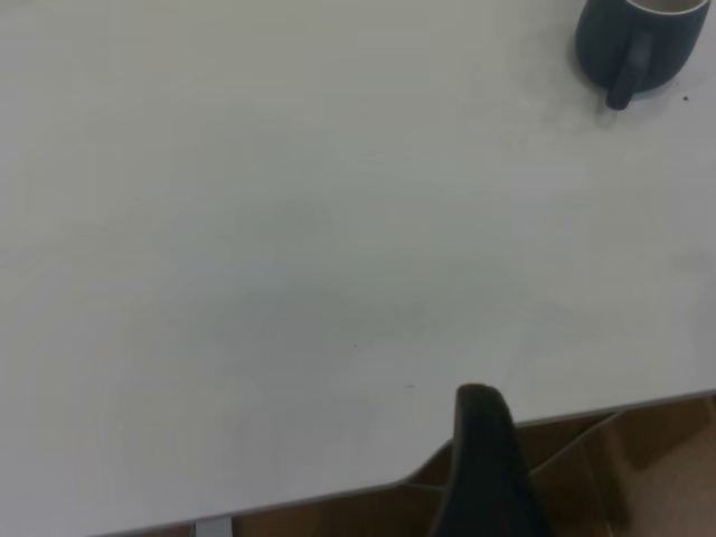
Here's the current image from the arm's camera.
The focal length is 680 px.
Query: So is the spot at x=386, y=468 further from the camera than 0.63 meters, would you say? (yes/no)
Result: no
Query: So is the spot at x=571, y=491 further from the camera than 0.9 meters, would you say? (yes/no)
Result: yes
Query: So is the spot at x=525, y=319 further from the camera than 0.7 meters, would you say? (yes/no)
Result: no
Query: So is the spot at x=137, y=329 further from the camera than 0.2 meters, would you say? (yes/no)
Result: yes
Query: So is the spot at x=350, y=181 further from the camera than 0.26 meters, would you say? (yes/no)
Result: yes
